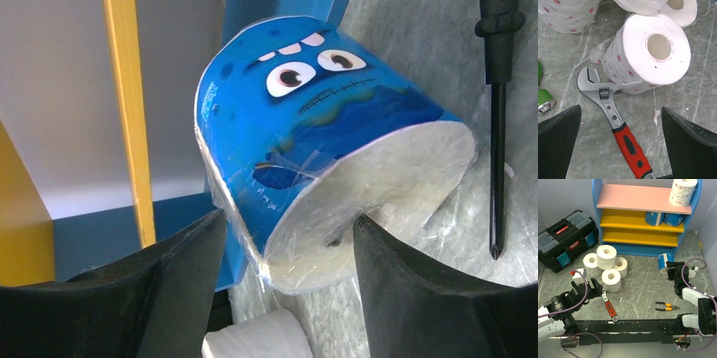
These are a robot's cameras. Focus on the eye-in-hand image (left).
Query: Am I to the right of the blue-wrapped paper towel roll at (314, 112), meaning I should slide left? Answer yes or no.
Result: No
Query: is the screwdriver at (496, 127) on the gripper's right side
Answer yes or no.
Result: Yes
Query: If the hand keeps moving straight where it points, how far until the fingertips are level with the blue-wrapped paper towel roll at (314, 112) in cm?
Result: 1.3 centimeters
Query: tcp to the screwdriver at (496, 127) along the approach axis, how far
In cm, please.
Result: 2.5 centimeters
